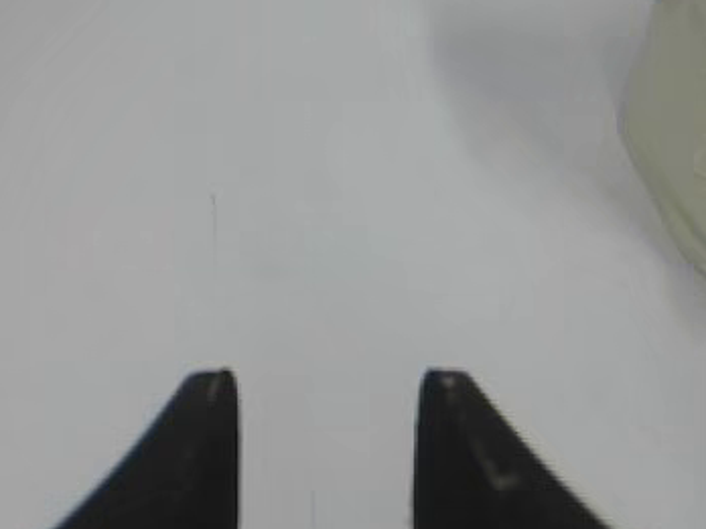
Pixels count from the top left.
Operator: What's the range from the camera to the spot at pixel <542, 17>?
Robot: 607 millimeters
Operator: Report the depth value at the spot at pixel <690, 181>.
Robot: 482 millimeters
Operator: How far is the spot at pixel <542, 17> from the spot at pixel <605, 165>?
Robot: 126 millimeters
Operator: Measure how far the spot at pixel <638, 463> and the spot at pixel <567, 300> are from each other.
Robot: 82 millimeters
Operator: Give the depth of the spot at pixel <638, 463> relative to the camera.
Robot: 424 millimeters
